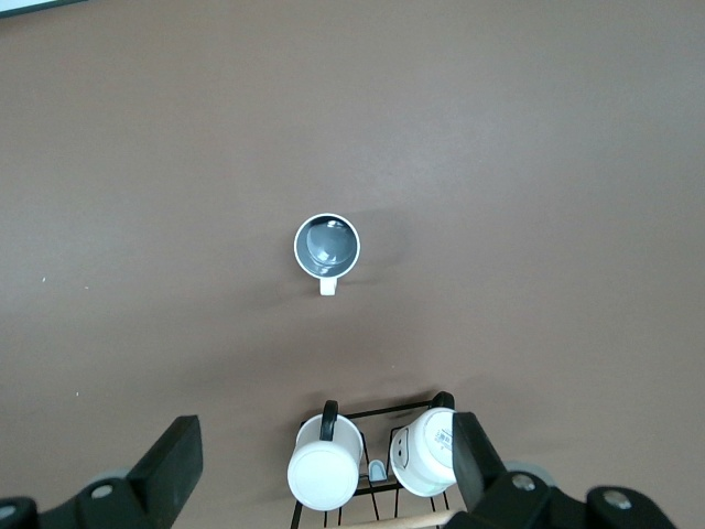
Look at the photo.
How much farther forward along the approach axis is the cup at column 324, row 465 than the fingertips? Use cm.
about 31.9 cm

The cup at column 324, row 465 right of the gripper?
no

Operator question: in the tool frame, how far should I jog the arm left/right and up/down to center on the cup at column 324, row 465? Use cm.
2.3 cm to the left / 21.6 cm down

